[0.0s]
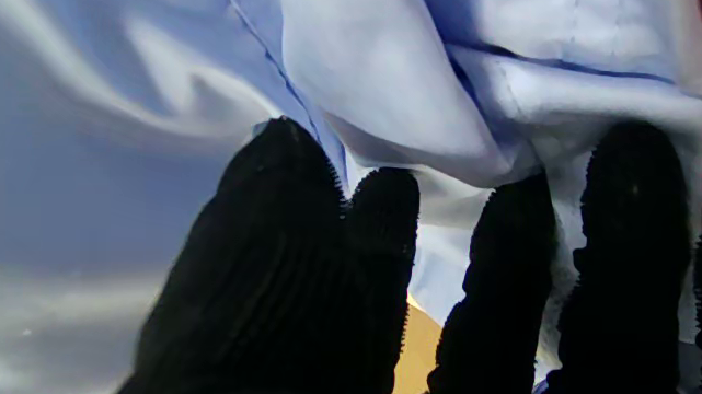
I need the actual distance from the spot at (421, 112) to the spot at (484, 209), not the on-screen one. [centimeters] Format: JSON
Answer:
{"value_cm": 3.1}
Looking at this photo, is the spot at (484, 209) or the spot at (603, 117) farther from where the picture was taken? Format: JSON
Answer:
{"value": "spot at (484, 209)"}
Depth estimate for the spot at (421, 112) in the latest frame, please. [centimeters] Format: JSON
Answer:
{"value_cm": 12.2}
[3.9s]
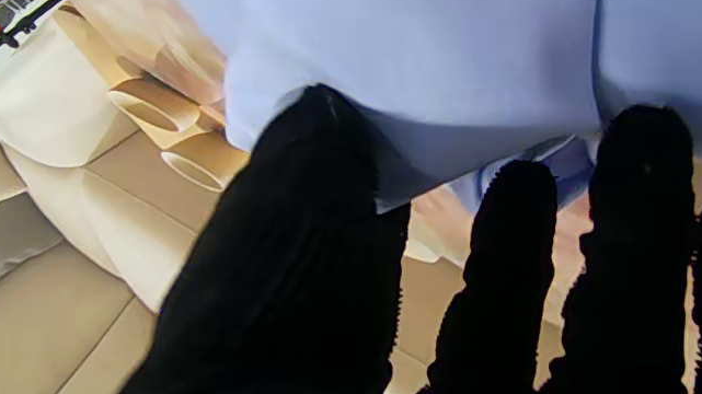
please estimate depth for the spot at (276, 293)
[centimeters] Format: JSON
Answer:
{"value_cm": 6.8}
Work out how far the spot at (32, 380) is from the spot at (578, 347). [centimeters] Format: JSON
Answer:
{"value_cm": 53.9}
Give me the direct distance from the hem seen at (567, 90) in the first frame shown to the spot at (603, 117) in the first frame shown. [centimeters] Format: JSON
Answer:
{"value_cm": 0.9}
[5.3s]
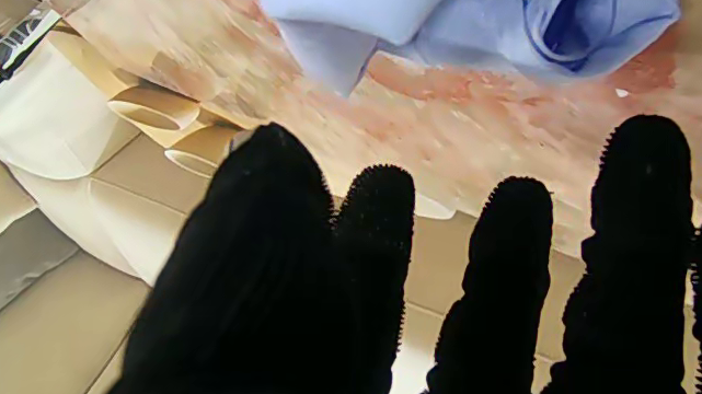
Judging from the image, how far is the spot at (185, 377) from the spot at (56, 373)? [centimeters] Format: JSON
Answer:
{"value_cm": 52.4}
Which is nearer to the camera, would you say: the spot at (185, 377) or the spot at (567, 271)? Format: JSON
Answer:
{"value": "spot at (185, 377)"}
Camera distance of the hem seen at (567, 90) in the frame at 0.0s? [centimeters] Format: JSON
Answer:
{"value_cm": 10.6}
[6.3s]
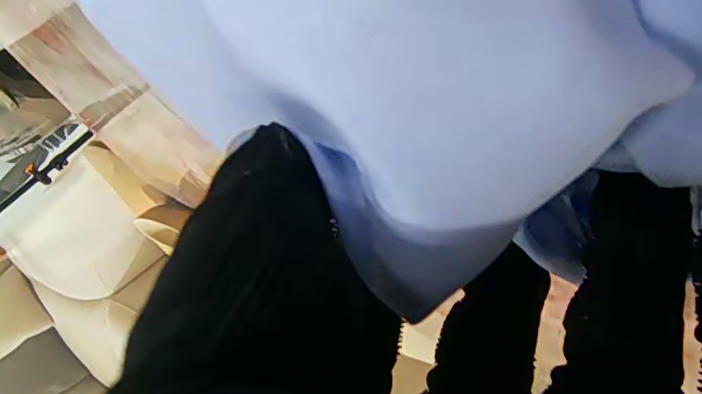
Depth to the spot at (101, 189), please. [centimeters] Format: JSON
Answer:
{"value_cm": 98.5}
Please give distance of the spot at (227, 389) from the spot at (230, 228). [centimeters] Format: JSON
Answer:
{"value_cm": 2.0}
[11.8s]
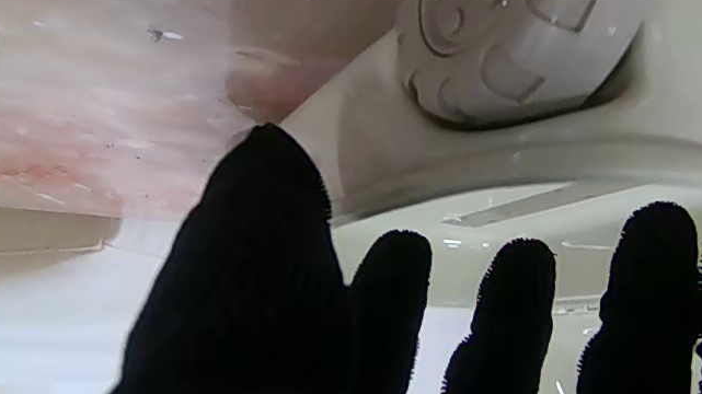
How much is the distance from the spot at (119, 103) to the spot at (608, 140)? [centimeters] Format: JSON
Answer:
{"value_cm": 22.1}
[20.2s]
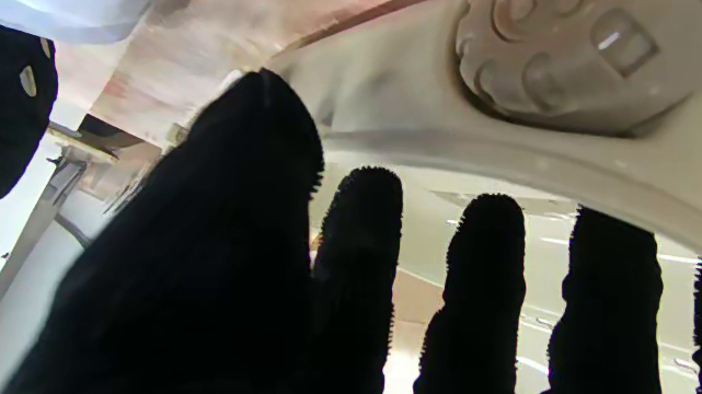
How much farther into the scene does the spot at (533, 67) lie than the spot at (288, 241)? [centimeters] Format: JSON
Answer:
{"value_cm": 2.3}
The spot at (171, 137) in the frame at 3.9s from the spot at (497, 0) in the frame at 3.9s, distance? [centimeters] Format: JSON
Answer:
{"value_cm": 64.0}
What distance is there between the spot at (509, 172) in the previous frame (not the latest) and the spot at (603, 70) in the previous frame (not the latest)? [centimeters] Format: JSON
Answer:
{"value_cm": 2.1}
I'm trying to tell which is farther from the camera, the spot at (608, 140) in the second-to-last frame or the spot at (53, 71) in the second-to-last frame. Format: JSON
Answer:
{"value": "spot at (53, 71) in the second-to-last frame"}
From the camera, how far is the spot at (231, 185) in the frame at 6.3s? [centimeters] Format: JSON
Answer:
{"value_cm": 8.1}
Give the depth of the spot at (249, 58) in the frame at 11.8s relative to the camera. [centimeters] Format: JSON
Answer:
{"value_cm": 21.0}
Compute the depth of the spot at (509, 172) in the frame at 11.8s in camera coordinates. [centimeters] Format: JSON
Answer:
{"value_cm": 9.4}
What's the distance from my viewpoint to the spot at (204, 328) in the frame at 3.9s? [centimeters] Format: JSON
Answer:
{"value_cm": 6.6}
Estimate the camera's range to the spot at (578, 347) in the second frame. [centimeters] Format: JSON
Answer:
{"value_cm": 10.2}
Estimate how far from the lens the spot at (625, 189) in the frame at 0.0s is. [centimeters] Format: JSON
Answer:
{"value_cm": 10.2}
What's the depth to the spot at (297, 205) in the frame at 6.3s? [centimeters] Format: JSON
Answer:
{"value_cm": 7.7}
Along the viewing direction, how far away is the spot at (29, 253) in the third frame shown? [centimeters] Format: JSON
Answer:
{"value_cm": 66.9}
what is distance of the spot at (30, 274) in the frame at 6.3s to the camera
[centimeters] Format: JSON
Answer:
{"value_cm": 87.5}
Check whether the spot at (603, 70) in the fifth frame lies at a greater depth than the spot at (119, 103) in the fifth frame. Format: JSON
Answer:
{"value": false}
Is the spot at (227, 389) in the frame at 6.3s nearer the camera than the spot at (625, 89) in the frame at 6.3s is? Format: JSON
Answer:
{"value": true}
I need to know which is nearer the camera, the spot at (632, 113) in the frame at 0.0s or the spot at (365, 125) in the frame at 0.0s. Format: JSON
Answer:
{"value": "spot at (632, 113) in the frame at 0.0s"}
